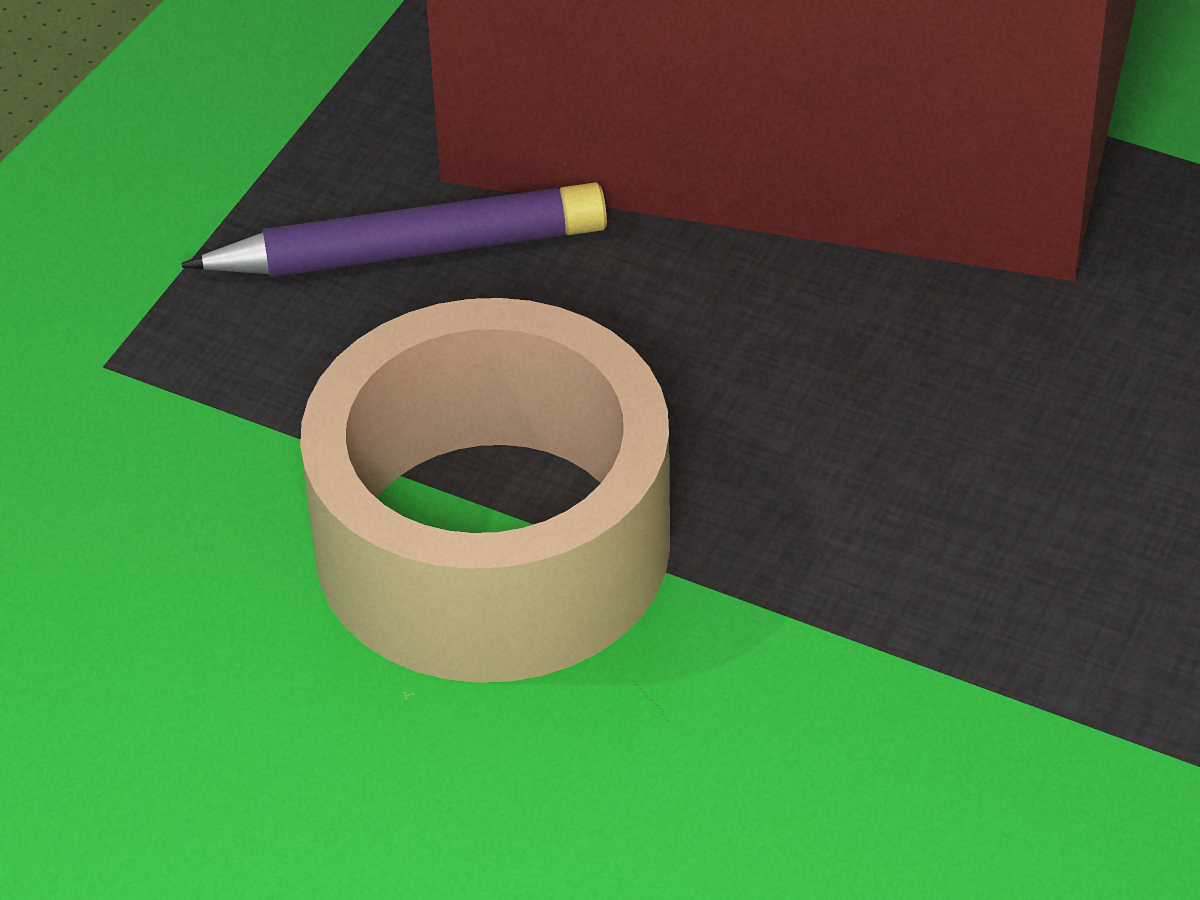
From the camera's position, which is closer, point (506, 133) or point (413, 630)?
point (413, 630)

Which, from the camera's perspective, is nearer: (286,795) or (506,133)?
(286,795)

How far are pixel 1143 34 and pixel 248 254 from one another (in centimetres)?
30.4

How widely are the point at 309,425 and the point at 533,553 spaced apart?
7.8cm

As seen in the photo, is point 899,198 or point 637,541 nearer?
point 637,541

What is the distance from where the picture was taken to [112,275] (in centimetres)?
103.4

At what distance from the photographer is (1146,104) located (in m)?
1.076

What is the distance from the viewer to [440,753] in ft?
2.975

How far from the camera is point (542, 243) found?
3.408ft

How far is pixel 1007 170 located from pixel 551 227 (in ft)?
0.460

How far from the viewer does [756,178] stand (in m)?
1.024

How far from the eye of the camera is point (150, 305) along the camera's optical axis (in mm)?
1025

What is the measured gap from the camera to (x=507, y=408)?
3.183 feet

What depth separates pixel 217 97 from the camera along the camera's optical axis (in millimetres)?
1088

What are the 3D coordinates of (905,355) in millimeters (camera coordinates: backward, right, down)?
(-1003, 91, -28)

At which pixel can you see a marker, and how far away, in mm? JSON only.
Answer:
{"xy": [413, 232], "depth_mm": 1025}

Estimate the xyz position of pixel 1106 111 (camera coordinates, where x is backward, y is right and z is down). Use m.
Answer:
(-1.039, 0.156, -0.104)

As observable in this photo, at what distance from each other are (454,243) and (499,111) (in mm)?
43
